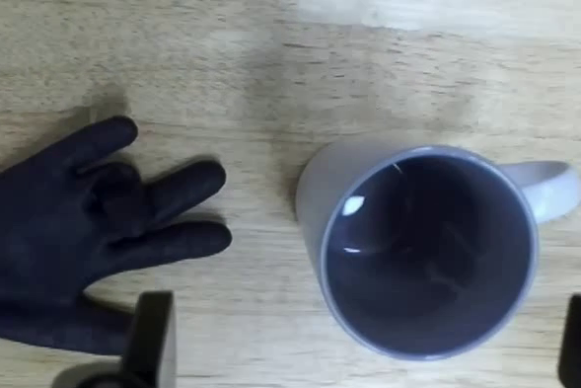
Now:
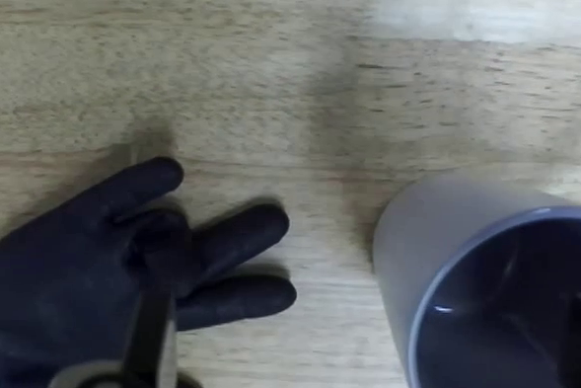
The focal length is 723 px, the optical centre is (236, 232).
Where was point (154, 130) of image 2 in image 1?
[110, 95]
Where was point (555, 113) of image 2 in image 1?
[443, 88]
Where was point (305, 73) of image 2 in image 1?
[240, 49]
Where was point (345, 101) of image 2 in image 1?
[273, 74]
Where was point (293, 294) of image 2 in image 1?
[229, 239]
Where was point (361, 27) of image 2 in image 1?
[287, 12]
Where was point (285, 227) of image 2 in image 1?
[222, 181]
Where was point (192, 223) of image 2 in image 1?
[143, 176]
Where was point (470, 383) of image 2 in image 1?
[370, 298]
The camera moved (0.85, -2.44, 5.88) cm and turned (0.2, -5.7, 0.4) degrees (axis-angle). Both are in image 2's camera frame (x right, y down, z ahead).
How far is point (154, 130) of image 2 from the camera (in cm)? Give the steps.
In image 1: (110, 95)
Lens distortion: small
Without the rotation = (110, 95) rotated by (-0.2, 5.7, -0.4) degrees = (182, 100)
Disparity in y = 100 - 130 = -30 px
Pixels from centre = 100 - 232 = -132 px
Depth = (focal length * move down - pixels from centre * move ahead) / disparity = (723 * (-2.44) - (-132) * 5.88) / (-30) = (-1764.12 - (-776.16)) / (-30) = -987.96 / (-30) = 32.9 cm
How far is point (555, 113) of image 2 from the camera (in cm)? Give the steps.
In image 1: (443, 88)
Lens distortion: small
Without the rotation = (443, 88) rotated by (-0.2, 5.7, -0.4) degrees = (522, 84)
Disparity in x = 522 - 555 = -33 px
Pixels from centre = 522 - 236 = 286 px
Depth = (focal length * move right - pixels from centre * move ahead) / disparity = (723 * 0.85 - 286 * 5.88) / (-33) = (614.55 - 1681.68) / (-33) = -1067.13 / (-33) = 32.3 cm
